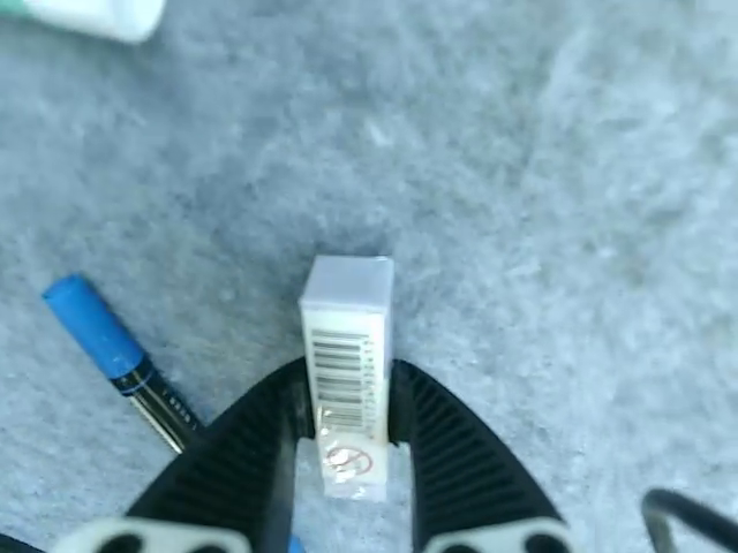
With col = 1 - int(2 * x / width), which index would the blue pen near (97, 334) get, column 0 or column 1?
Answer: column 1
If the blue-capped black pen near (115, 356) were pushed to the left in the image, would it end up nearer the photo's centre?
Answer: no
